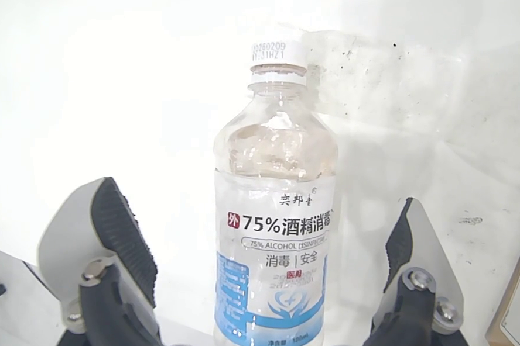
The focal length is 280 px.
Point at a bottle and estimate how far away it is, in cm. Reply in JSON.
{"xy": [275, 155], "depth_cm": 12.9}
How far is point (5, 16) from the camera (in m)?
0.213
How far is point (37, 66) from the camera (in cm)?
21.5
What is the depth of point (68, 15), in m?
0.199
